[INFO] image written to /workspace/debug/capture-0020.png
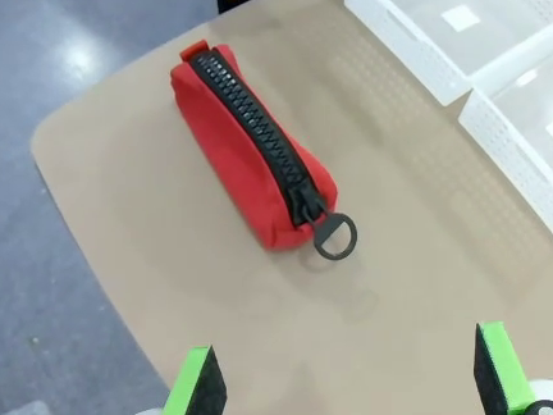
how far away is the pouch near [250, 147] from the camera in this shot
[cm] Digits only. 39.2
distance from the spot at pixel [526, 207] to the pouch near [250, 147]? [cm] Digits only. 32.4
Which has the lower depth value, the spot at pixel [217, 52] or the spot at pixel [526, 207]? spot at pixel [217, 52]
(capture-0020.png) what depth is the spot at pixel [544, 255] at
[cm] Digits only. 45.9
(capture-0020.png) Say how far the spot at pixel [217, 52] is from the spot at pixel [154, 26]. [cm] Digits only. 147.2
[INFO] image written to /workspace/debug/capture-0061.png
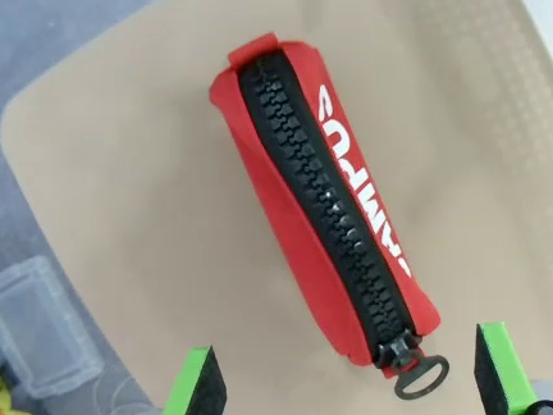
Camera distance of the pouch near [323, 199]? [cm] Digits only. 22.5
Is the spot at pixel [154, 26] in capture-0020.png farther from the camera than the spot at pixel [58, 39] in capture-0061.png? yes
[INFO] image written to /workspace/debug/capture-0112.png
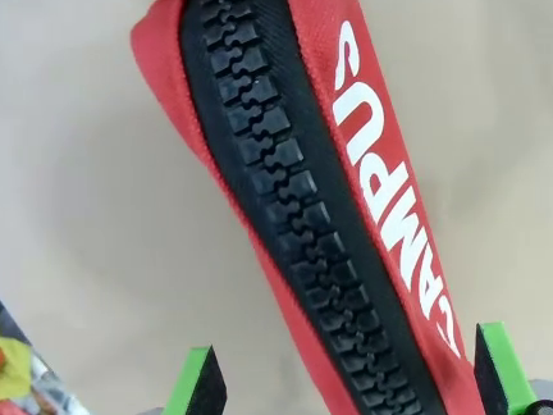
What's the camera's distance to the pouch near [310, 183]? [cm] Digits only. 10.5
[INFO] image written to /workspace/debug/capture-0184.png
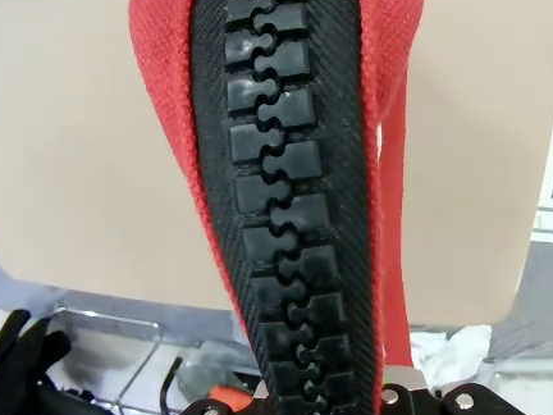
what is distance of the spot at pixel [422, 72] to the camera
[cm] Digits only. 34.5
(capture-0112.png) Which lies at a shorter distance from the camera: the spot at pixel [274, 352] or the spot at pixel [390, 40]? spot at pixel [390, 40]
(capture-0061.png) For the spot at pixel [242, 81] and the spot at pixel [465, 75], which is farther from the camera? spot at pixel [465, 75]
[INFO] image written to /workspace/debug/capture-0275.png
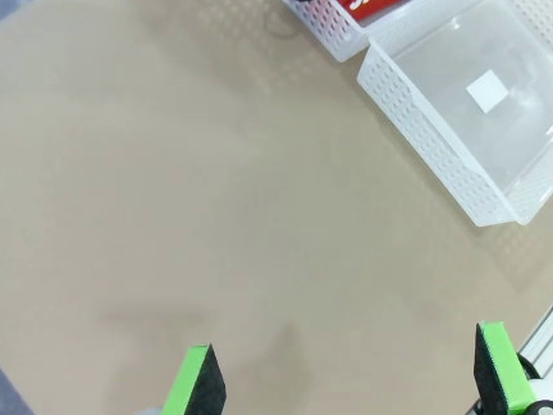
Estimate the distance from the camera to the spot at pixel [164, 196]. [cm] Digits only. 39.1
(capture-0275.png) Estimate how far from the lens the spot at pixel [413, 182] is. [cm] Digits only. 43.0
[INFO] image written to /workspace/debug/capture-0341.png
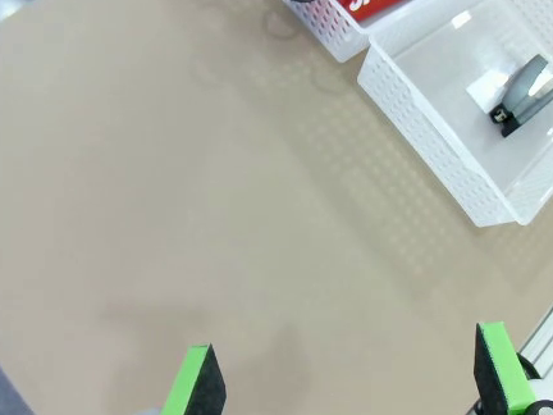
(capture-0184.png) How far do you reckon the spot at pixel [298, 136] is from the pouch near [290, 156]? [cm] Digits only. 0.3
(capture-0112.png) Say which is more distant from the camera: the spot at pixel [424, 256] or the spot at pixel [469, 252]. spot at pixel [469, 252]
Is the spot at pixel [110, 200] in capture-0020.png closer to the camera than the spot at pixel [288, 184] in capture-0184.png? no
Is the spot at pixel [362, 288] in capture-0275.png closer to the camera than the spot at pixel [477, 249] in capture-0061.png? no
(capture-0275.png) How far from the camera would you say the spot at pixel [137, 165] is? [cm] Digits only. 39.3
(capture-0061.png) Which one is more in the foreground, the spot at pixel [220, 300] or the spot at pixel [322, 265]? spot at pixel [322, 265]
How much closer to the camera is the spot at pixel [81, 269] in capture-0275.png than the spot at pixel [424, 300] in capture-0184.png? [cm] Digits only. 6.3
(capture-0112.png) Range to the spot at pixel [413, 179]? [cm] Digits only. 19.2
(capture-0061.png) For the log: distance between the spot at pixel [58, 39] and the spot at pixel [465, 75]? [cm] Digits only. 124.5
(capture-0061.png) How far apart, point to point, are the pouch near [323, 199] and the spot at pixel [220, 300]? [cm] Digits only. 15.0
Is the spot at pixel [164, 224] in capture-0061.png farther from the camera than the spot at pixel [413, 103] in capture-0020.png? no
